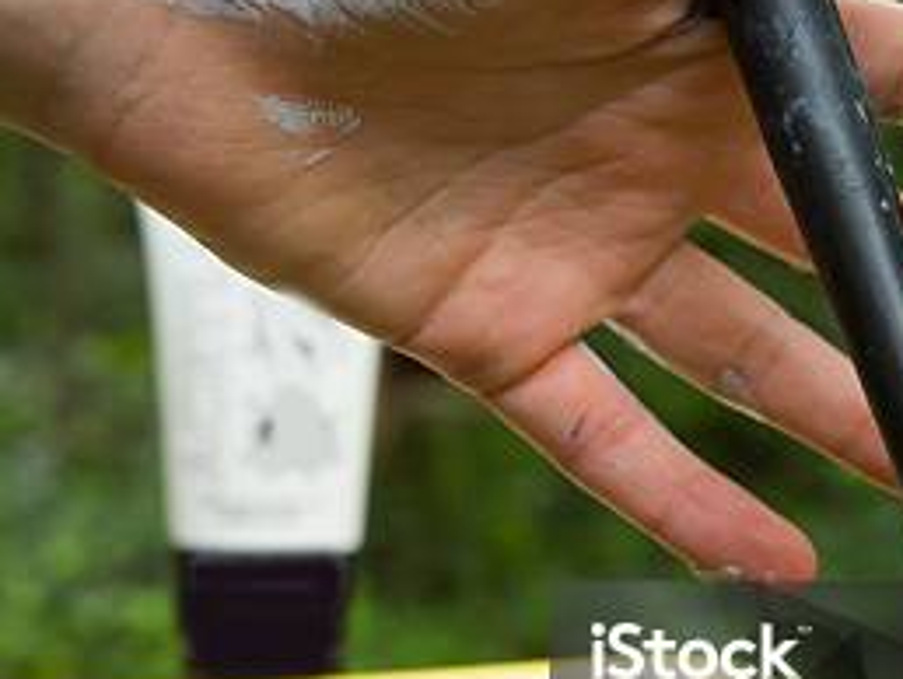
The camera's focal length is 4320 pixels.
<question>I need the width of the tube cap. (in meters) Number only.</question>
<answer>0.034</answer>
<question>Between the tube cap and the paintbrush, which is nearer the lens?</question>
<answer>paintbrush</answer>
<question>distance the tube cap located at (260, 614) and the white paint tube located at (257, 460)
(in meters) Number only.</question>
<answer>0.032</answer>
